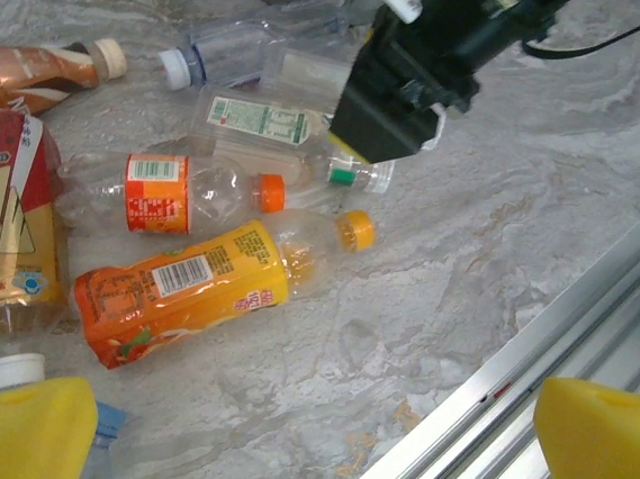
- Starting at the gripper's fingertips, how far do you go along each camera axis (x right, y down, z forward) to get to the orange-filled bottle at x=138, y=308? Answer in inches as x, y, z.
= (-3.9, 0.3, 6.5)
